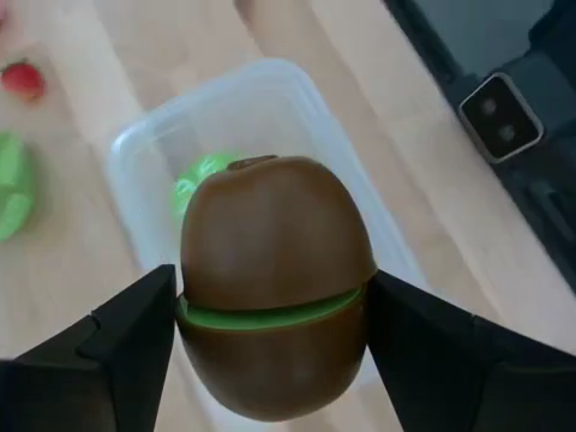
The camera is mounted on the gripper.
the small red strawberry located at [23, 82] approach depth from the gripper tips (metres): 0.197
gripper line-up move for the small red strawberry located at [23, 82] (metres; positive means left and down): +0.165, -0.054
